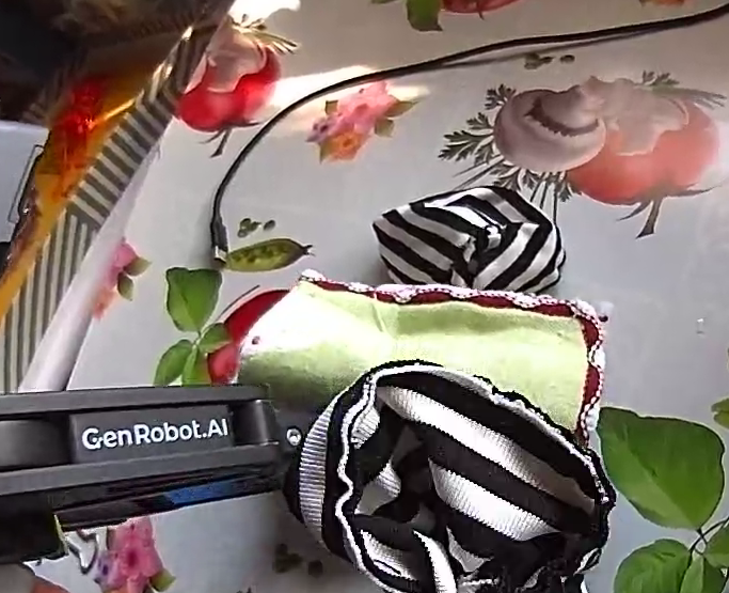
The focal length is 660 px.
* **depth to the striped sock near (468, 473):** 0.106 m.
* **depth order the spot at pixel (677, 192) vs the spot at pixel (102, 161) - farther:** The spot at pixel (102, 161).
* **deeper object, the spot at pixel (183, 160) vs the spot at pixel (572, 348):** The spot at pixel (183, 160).
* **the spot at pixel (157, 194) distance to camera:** 0.372 m.
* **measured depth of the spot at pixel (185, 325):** 0.336 m.
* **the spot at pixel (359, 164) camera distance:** 0.324 m.
